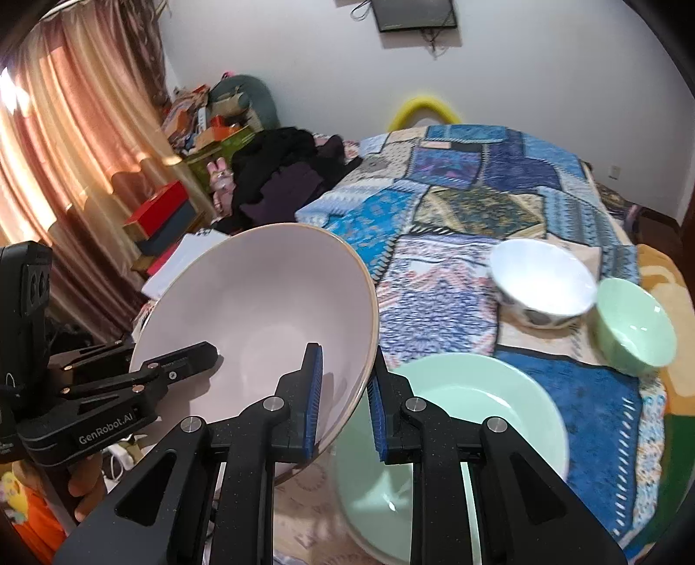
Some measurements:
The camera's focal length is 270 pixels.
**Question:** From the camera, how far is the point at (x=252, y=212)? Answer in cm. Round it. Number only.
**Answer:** 64

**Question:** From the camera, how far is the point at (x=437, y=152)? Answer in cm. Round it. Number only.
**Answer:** 63

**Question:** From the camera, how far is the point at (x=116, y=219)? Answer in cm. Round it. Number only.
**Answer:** 107

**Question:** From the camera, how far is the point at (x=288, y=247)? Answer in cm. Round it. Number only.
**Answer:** 15

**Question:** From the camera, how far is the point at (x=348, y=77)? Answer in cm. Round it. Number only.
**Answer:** 112

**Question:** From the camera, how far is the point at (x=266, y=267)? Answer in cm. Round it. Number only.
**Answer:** 16

